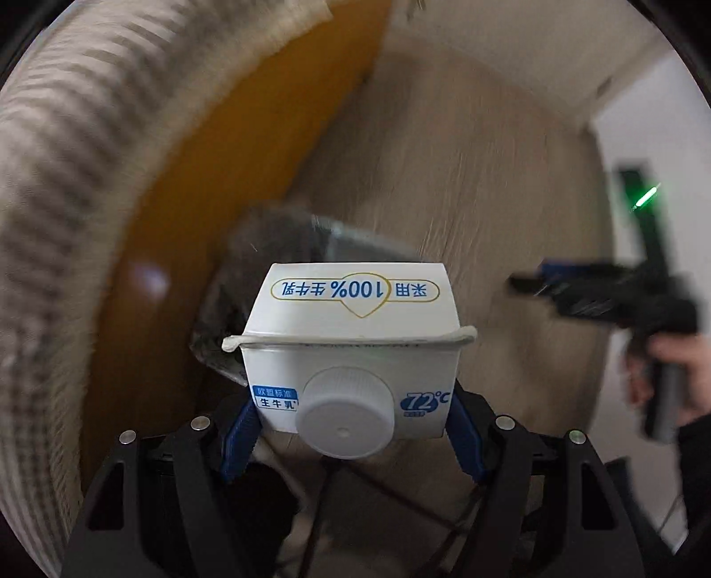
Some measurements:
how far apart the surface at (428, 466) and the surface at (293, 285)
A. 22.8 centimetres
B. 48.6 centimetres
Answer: B
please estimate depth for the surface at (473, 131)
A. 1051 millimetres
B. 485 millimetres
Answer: B
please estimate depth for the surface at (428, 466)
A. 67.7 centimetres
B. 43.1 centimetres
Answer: B
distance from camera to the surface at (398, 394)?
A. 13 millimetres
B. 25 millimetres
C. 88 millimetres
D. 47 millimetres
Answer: C
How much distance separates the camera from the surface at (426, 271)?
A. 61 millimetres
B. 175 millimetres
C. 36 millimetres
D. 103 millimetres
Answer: D
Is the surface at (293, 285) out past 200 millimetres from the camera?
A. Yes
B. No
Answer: B
